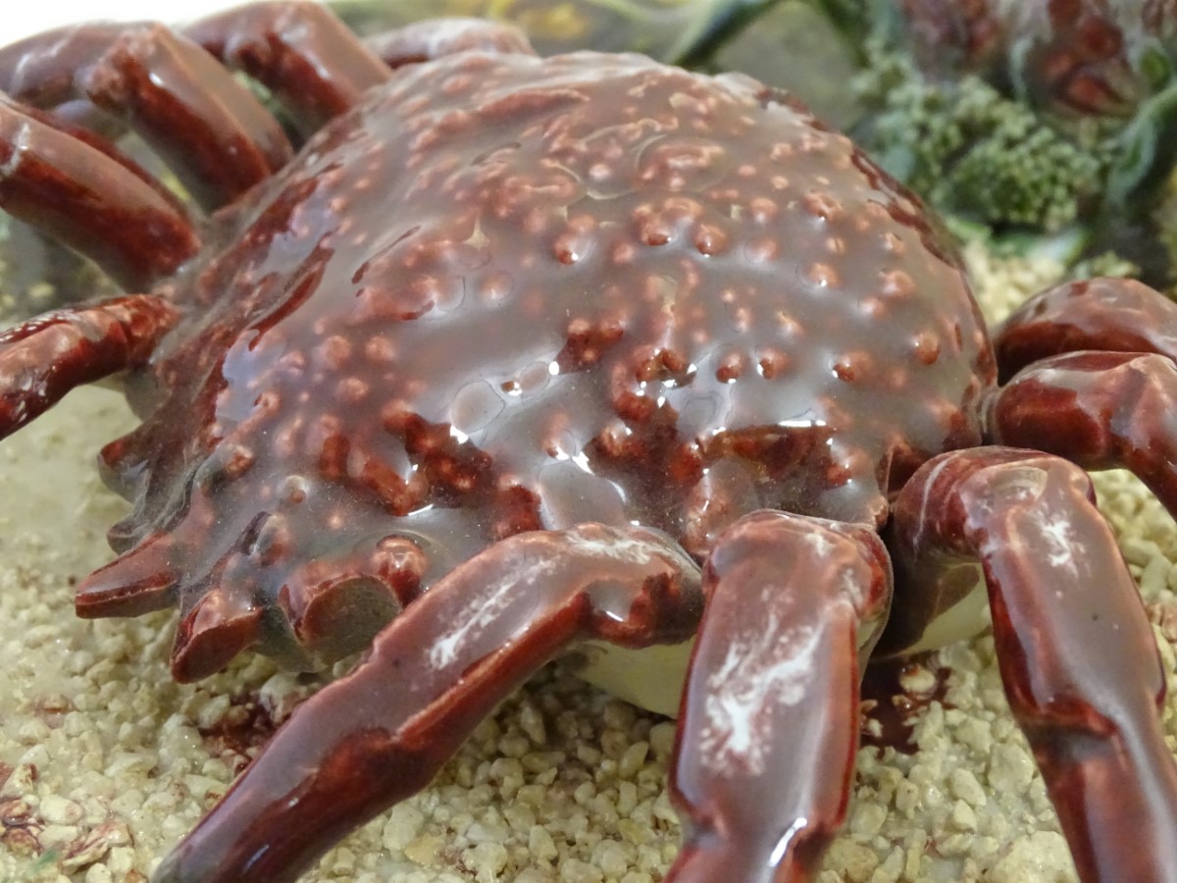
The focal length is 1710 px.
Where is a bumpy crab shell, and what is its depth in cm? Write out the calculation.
Location: (523, 349)
Edges: (106, 470), (925, 230)
Apparent span = √((925 − 106)² + (470 − 230)²) = 853 px
True span ≈ 11.5 cm
Depth = focal length × true span ÷ apparent span = 1710 × 11.5 ÷ 853 = 23.1 cm
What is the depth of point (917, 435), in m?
0.229
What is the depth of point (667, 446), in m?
0.223
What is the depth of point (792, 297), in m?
0.231
